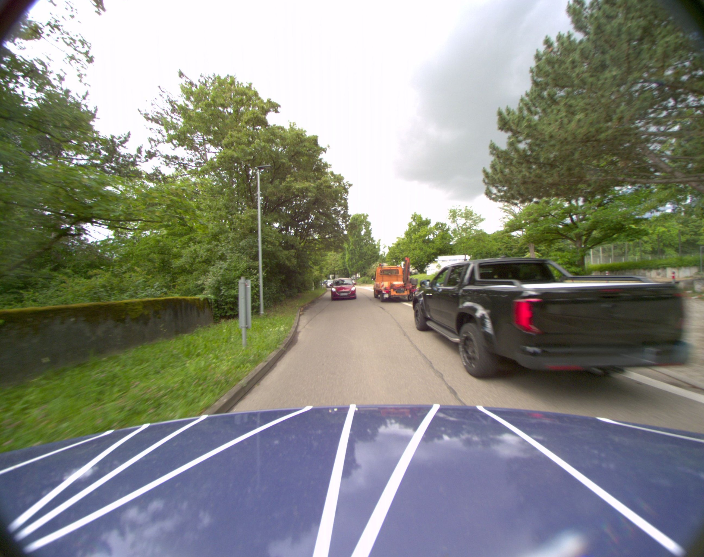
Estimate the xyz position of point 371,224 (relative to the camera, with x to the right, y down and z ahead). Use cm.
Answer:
(491, -1531, 6679)

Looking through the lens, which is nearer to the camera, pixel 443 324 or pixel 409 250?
pixel 443 324

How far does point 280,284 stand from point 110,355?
1131 cm

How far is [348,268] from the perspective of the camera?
62702mm

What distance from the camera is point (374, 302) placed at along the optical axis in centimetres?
1485

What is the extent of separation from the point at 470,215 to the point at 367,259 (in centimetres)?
2846

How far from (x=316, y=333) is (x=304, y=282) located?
18.6 m

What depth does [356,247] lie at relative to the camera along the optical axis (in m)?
52.4

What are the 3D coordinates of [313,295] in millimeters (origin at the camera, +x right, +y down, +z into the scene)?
(-3560, 1245, 21911)

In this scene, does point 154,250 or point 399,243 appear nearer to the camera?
point 154,250

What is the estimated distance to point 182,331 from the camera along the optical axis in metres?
6.59

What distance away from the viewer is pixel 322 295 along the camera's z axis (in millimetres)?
23776

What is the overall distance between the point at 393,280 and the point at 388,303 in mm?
3238

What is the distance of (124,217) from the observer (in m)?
4.88

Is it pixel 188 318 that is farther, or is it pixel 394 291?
pixel 394 291

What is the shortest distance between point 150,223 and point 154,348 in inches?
106

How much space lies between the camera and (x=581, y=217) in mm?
26105

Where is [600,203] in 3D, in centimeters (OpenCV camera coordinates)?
(2613, -819, 2613)

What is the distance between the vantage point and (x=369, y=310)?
38.4 feet

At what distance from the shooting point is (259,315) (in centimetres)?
977

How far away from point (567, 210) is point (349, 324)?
2736 cm

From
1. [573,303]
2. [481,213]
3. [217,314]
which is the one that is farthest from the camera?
[481,213]

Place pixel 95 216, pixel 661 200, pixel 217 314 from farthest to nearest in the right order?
pixel 661 200 > pixel 217 314 > pixel 95 216
